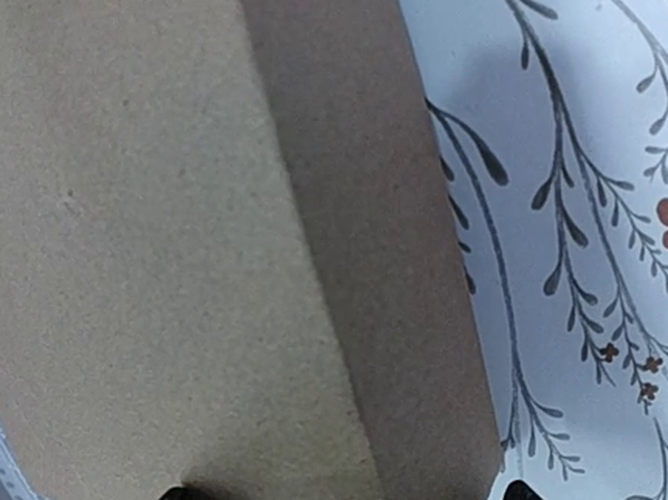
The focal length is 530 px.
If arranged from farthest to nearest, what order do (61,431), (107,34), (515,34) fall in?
(61,431) > (515,34) > (107,34)

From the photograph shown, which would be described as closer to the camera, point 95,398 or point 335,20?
point 335,20

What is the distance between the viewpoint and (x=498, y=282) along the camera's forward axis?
0.345 ft

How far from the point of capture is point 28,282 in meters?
0.10

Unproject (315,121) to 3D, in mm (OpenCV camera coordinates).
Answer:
(-2, -16, 65)

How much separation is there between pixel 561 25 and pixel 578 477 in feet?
0.33

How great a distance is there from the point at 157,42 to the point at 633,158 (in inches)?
3.24

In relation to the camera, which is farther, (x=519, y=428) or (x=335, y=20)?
(x=519, y=428)

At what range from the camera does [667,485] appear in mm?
98

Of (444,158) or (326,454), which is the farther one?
(444,158)

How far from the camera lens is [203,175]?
6.5 centimetres

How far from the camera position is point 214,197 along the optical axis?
0.212 feet

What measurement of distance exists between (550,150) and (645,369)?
0.05 metres

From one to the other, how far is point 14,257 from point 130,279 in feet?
0.13

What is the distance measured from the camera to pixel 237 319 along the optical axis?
0.07 m

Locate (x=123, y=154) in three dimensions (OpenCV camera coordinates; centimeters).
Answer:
(-3.0, -1.4, 7.1)

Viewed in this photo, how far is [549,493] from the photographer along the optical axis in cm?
11.3

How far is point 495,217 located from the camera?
0.10m

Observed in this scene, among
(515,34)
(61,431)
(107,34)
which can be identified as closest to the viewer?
(107,34)

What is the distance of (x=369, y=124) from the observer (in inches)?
3.02

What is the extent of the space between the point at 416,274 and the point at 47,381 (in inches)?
3.36

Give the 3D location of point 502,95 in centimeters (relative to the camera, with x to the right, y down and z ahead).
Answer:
(3.2, -2.9, 9.4)

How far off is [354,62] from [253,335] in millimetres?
42
